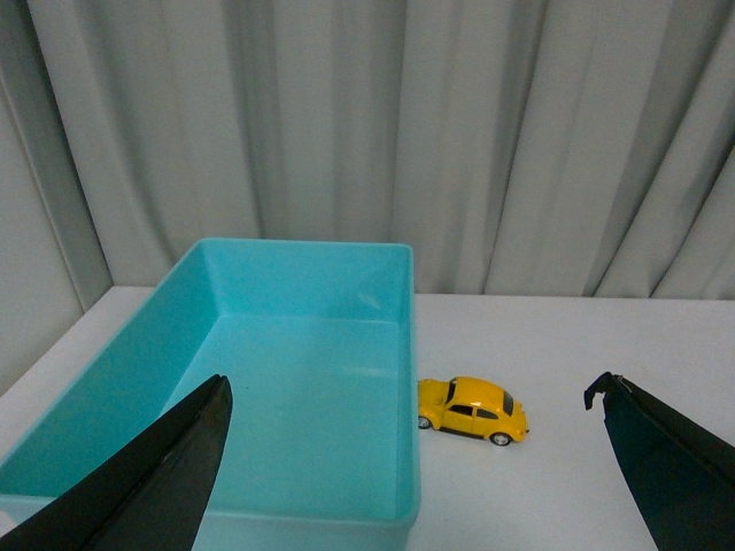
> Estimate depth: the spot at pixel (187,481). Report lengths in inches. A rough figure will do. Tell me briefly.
Maybe 3 in.
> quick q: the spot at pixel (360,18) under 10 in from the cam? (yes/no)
No.
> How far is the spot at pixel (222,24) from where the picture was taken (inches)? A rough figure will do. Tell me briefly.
About 17 in.
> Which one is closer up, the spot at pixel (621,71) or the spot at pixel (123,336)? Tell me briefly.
The spot at pixel (123,336) is the nearer one.
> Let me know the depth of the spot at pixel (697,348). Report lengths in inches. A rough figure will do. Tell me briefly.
Somewhere near 21 in.
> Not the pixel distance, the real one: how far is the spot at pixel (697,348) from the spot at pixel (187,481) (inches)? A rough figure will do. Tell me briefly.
It comes to 24 in.
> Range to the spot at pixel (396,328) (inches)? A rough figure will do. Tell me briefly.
It's 21 in away.
